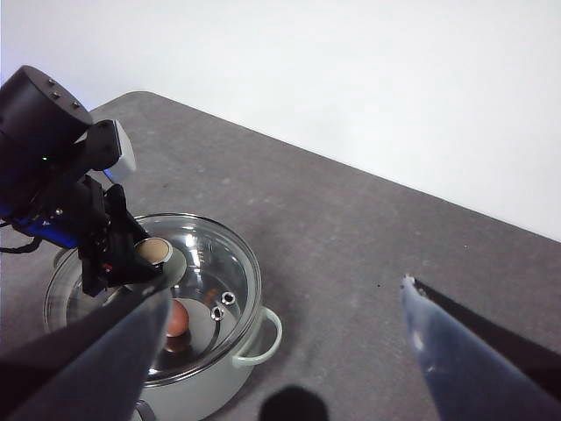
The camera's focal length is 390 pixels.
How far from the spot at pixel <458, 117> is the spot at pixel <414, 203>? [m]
I get 0.189 meters.
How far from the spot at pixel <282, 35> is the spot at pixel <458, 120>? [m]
I get 0.382 meters.
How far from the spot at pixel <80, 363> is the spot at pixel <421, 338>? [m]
I get 0.089 meters.
